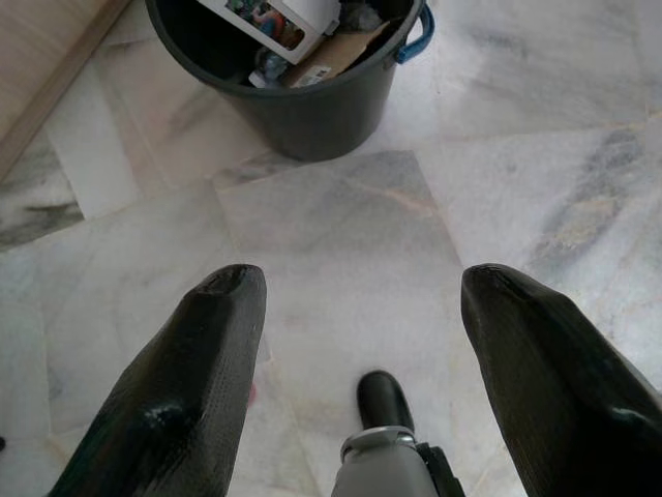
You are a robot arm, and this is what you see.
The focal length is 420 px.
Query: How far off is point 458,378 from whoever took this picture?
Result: about 61.5 centimetres
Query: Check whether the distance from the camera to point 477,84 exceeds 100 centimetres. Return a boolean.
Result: false
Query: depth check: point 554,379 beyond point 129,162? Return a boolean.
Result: false
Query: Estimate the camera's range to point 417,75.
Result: about 68.5 centimetres
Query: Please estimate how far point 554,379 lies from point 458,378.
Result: about 59.8 centimetres
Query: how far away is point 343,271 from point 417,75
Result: about 34.2 centimetres
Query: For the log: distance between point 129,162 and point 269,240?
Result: about 29.1 centimetres
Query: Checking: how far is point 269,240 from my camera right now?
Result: about 68.0 centimetres
